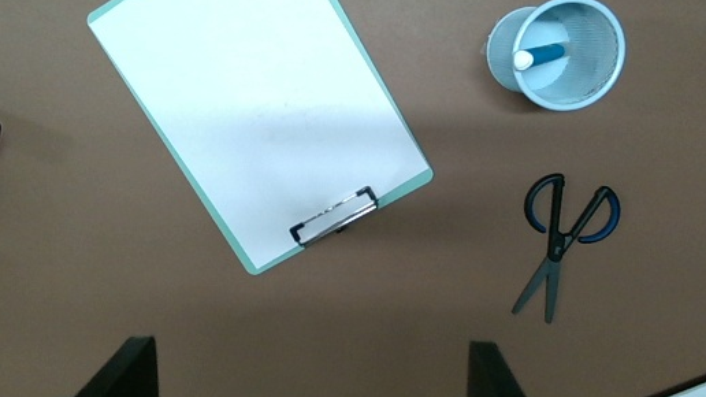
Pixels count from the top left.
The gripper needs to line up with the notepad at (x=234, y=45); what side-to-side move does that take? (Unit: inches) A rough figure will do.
Close to 4 in left.
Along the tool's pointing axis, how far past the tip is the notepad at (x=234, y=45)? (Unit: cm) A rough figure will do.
37 cm more.
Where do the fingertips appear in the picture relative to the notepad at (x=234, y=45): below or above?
In the picture, the fingertips are below the notepad at (x=234, y=45).
